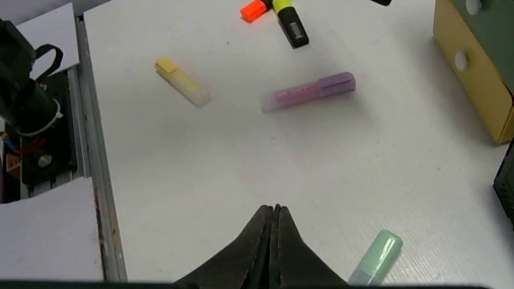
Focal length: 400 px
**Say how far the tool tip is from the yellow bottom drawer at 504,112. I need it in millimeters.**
312

